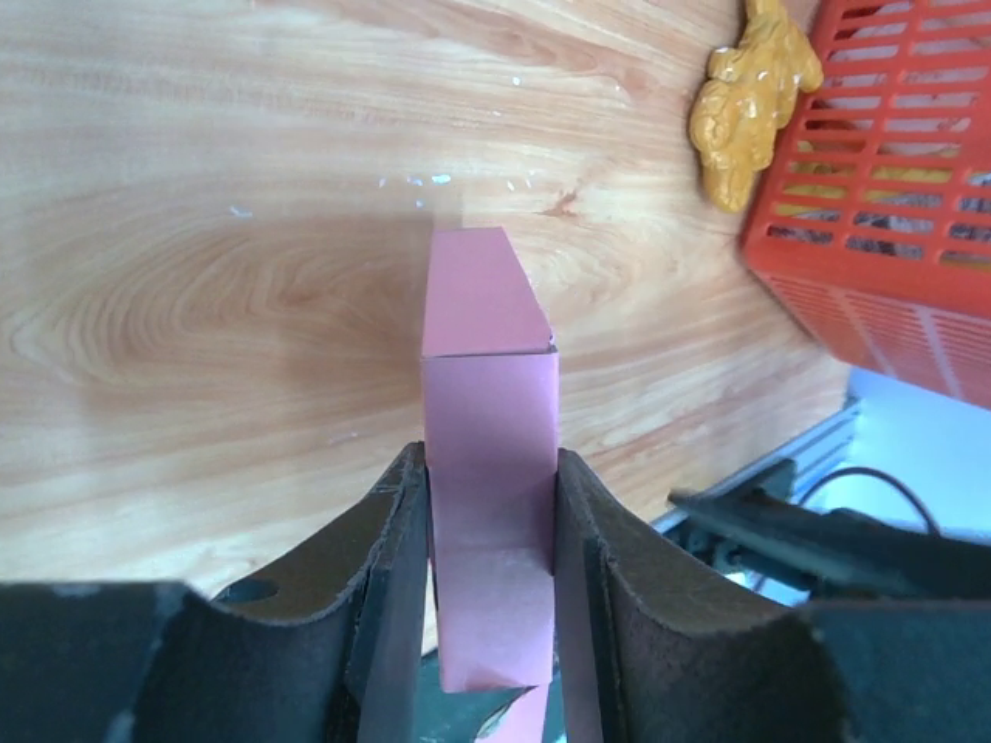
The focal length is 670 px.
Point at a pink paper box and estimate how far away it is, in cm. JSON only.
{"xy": [490, 362], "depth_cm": 12.2}
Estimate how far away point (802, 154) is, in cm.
41.2
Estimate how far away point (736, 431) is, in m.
0.517
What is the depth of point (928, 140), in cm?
36.3
